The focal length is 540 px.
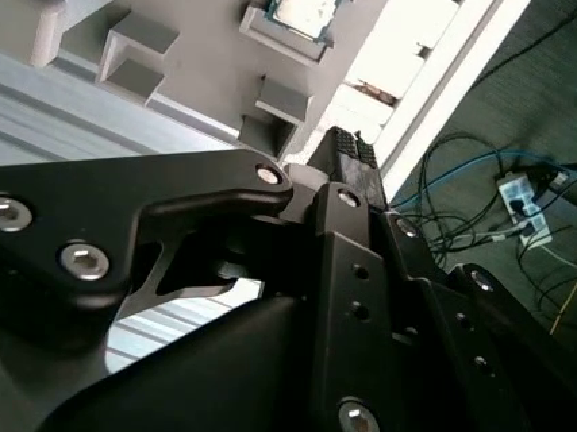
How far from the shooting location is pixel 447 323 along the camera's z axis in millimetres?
91

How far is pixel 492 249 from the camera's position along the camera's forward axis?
58.44 inches

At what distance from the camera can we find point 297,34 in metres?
0.328

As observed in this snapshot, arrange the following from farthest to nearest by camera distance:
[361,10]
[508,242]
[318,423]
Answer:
[508,242] > [361,10] > [318,423]

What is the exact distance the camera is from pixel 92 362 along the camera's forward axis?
0.074 m

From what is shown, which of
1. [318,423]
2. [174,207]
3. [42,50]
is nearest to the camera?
[318,423]

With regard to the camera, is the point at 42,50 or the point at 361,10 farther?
the point at 361,10

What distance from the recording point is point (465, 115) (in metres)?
1.270

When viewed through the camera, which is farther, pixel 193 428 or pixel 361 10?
pixel 361 10

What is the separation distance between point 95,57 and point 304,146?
155 millimetres

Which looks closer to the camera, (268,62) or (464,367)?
(464,367)

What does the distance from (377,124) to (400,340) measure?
0.990ft

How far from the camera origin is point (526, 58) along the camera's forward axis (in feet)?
3.859

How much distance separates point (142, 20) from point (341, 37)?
12.6 cm

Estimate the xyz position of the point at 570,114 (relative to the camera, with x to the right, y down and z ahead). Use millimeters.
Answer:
(677, -245, 1239)

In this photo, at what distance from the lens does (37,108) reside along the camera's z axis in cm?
39.5

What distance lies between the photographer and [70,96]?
38.7 centimetres

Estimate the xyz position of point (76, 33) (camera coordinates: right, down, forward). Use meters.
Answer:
(-0.139, -0.120, 0.352)

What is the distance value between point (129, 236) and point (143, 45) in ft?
0.852

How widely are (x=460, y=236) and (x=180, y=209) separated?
1464 millimetres

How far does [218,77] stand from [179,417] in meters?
0.322

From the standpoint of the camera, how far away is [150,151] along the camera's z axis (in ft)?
1.339

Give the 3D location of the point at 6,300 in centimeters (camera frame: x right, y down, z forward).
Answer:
(-3.6, 1.1, 7.0)
